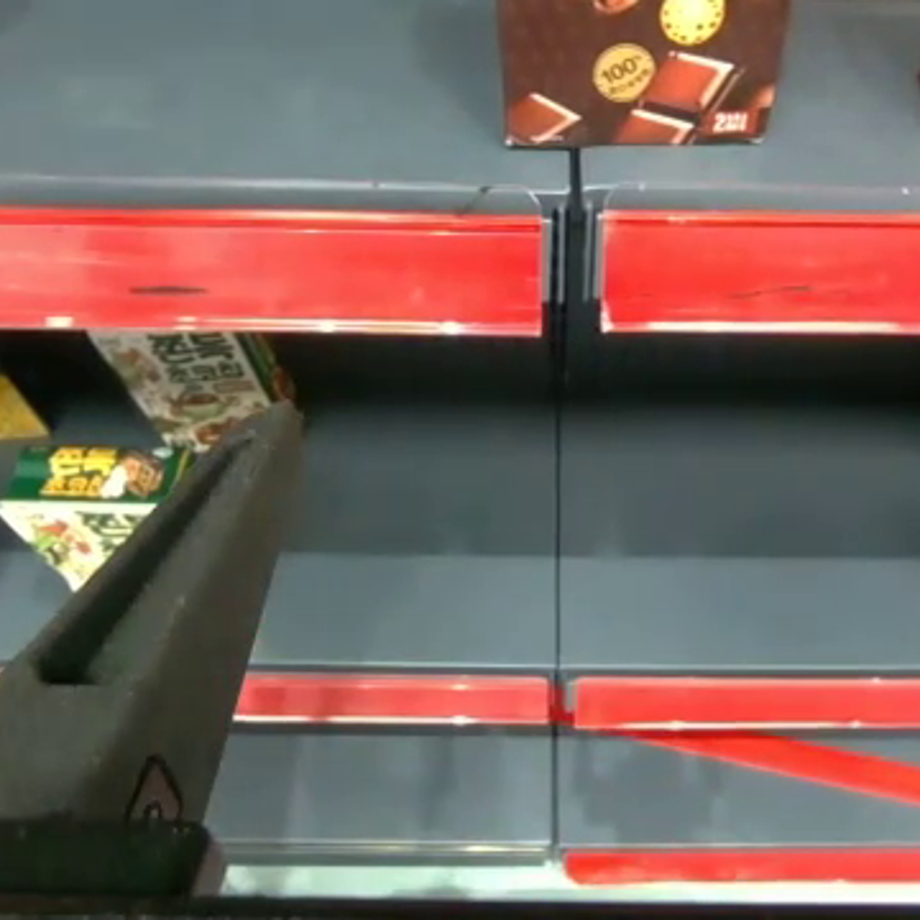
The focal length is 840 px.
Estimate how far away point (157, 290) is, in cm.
28.3
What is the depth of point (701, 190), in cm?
28.3
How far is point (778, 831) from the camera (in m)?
0.906
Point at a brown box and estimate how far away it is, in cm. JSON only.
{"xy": [632, 72], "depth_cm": 27.2}
